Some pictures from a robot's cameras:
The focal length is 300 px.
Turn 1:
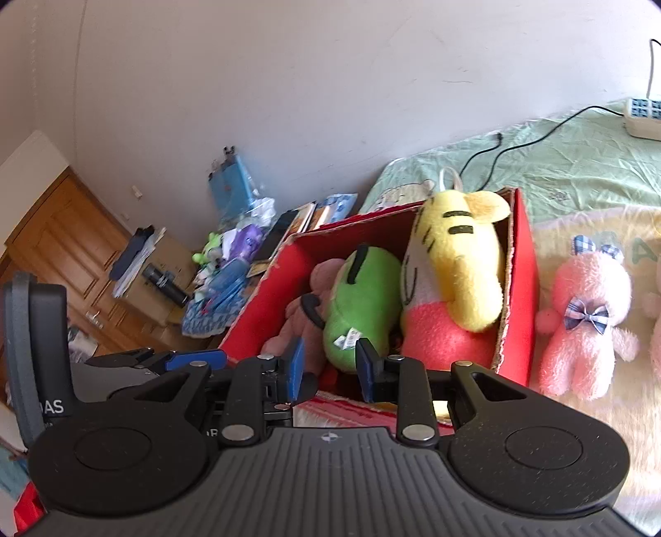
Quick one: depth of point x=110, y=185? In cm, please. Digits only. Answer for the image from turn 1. 162.0
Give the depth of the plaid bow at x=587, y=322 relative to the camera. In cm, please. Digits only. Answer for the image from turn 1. 17.3
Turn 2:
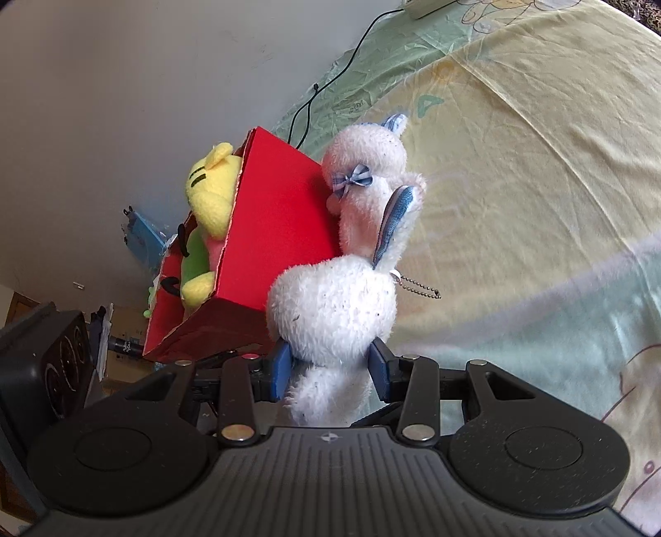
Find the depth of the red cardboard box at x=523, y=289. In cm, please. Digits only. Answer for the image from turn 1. 18.5
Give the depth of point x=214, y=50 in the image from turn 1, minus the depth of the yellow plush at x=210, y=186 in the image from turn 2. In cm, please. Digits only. 38.3
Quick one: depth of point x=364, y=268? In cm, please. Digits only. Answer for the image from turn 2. 13.9
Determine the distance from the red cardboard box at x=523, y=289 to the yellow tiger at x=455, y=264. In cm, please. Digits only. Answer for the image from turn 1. 6.8
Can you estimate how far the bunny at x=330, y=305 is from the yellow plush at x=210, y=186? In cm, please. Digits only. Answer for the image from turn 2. 17.3
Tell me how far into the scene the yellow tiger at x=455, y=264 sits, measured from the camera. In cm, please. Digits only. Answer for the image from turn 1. 16.7
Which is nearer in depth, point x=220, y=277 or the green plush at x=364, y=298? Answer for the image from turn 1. green plush at x=364, y=298
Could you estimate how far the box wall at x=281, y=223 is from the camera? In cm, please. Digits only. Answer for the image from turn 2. 25.3
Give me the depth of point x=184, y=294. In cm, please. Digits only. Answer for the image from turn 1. 104.4
